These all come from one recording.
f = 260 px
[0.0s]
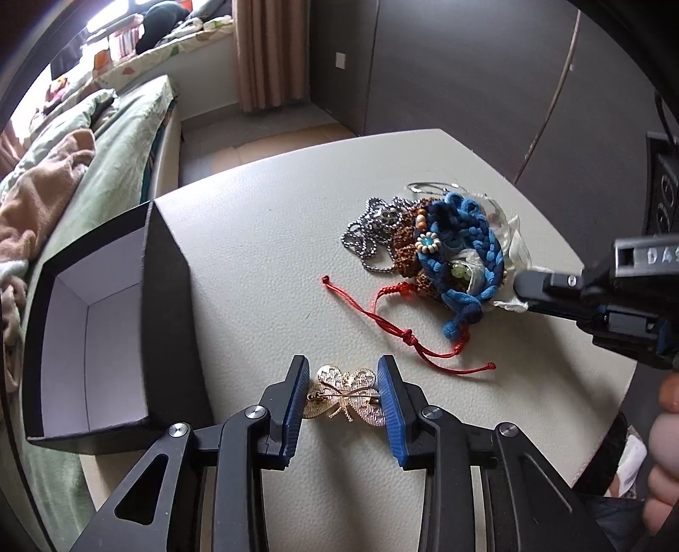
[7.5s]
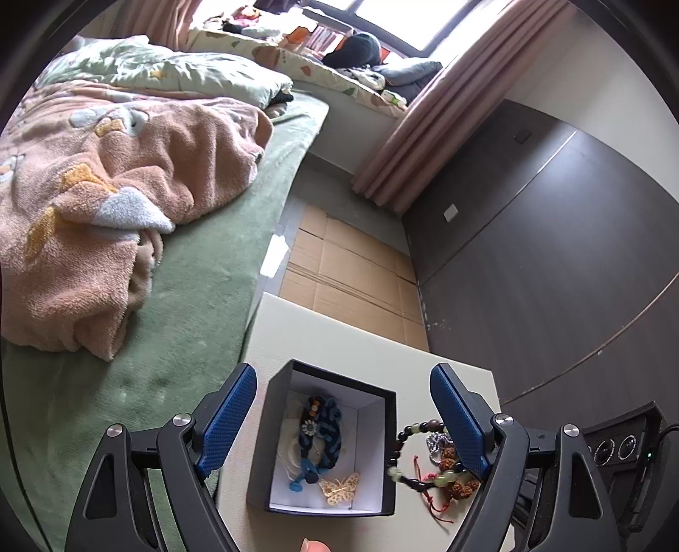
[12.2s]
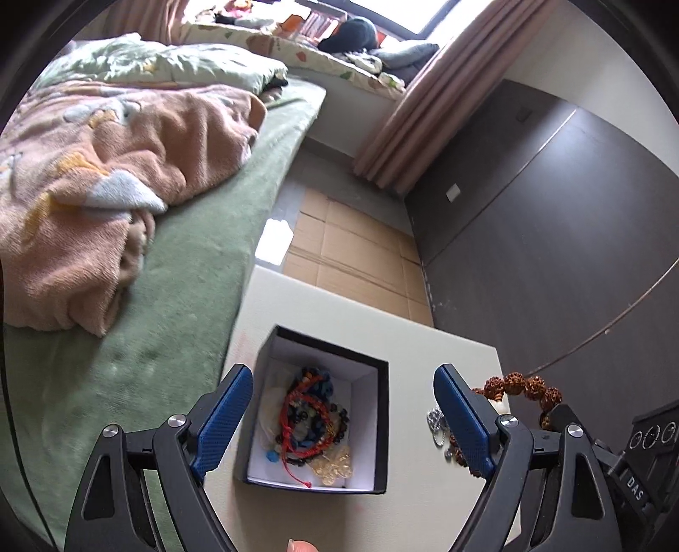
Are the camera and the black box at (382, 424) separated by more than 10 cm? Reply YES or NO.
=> YES
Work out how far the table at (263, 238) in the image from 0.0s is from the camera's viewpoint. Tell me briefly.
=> Looks like 16.9 cm.
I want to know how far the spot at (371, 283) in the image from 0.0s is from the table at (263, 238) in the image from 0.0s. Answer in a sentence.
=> That's roughly 7.8 cm.
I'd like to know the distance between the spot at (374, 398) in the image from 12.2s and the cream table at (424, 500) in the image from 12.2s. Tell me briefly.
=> About 14.8 cm apart.
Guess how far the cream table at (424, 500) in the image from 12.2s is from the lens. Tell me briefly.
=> Maybe 20.7 cm.
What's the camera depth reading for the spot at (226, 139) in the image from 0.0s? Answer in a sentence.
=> It's about 106.6 cm away.
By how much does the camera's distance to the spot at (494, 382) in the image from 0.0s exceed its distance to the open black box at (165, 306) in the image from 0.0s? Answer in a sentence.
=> That's about 2.5 cm.
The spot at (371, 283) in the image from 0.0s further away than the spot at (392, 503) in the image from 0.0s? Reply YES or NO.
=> YES
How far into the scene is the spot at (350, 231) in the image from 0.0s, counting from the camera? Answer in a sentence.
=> The depth is 17.1 cm.
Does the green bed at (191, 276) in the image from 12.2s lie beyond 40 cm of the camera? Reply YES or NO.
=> NO
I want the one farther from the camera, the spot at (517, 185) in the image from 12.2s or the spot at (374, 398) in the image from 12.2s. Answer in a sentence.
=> That's the spot at (517, 185) in the image from 12.2s.
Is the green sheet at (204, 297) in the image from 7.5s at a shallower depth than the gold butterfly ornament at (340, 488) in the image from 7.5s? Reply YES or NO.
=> NO
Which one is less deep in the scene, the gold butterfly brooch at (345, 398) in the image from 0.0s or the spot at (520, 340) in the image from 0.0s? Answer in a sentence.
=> The gold butterfly brooch at (345, 398) in the image from 0.0s is closest.
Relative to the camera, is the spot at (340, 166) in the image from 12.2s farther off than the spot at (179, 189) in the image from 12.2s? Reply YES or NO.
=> YES
